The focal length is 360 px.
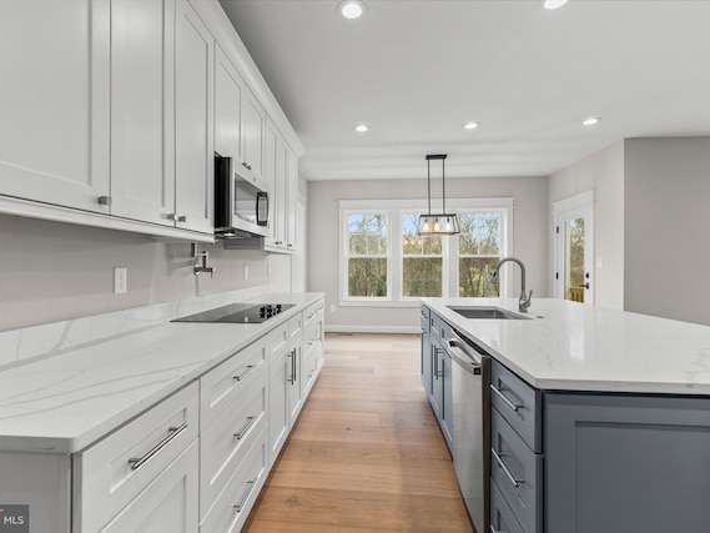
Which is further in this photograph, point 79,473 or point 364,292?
point 364,292

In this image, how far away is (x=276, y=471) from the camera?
2118 mm

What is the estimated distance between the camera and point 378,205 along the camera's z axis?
20.8ft

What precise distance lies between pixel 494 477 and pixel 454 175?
5387 millimetres

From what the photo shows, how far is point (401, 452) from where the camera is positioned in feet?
7.80

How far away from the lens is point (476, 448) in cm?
156

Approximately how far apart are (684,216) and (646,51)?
2730mm

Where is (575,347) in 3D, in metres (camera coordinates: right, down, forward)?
(0.86, 0.32, 1.43)

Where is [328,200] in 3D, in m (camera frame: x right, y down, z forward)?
(-0.48, -1.18, 6.39)

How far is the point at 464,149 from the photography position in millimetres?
4737

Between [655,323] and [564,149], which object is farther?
[564,149]

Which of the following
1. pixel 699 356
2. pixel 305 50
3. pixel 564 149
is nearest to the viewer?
pixel 699 356

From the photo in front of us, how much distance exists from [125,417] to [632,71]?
3.86 metres

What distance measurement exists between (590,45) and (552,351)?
2.32 m

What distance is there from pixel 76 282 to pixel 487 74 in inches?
120

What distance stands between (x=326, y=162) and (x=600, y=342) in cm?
445

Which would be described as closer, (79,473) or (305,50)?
(79,473)

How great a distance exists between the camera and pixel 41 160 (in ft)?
3.06

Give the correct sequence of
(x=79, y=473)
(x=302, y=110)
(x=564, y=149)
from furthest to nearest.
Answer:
(x=564, y=149), (x=302, y=110), (x=79, y=473)

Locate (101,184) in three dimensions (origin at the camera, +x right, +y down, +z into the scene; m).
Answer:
(-0.83, -0.27, 1.15)

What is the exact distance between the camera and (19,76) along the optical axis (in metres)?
0.87

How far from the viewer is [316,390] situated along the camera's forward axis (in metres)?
3.47

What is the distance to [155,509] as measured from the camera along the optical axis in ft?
2.98
